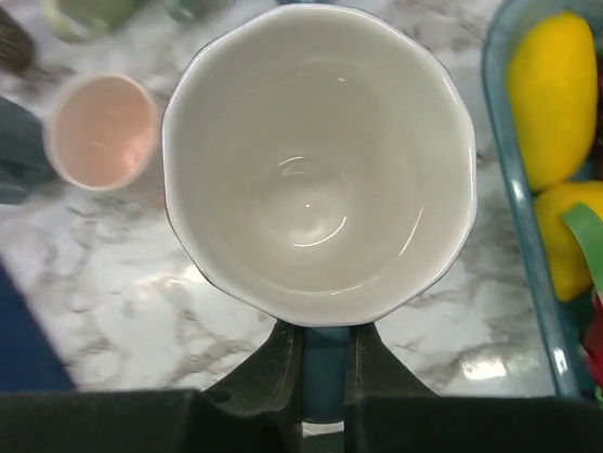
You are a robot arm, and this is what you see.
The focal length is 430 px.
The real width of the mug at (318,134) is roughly 80 millimeters.
